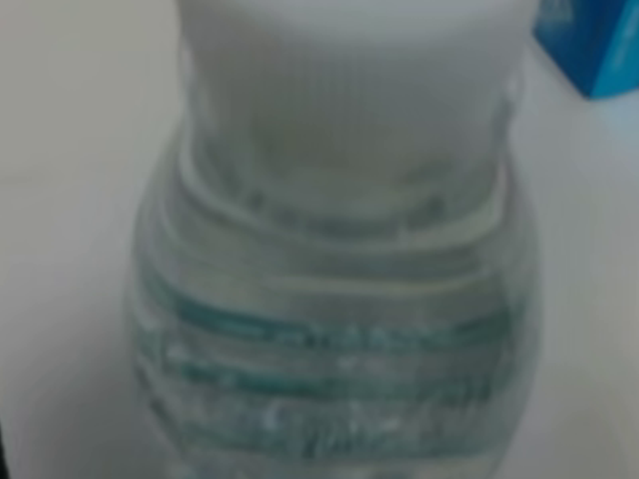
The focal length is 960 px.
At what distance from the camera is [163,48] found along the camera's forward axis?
29.7cm

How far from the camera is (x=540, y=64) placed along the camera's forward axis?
29.8cm

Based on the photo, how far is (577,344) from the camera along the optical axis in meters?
0.245

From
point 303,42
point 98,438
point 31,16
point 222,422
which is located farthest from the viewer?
point 31,16

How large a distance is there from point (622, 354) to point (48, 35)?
191mm

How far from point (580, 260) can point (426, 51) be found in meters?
0.194

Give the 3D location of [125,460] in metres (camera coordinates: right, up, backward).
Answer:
(-0.044, -0.051, -0.226)

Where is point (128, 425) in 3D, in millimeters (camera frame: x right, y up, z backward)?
(-45, -44, -231)

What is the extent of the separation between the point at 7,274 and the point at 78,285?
0.060 feet

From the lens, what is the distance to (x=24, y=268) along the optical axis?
0.831ft

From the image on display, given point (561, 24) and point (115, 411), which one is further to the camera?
point (561, 24)

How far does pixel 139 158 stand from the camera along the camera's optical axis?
273 mm

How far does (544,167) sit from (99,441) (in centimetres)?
14.3

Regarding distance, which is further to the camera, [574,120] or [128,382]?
[574,120]

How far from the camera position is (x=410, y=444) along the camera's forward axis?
0.421ft

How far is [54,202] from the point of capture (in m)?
0.264

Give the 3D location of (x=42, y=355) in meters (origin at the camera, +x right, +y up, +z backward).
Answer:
(-0.067, -0.028, -0.240)

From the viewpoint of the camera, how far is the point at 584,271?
0.257 meters

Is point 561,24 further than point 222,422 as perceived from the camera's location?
Yes

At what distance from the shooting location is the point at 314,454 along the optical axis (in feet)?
0.404

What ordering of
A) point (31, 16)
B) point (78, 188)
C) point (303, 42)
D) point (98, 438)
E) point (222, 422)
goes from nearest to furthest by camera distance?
point (303, 42), point (222, 422), point (98, 438), point (78, 188), point (31, 16)

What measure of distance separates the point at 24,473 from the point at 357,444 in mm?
125
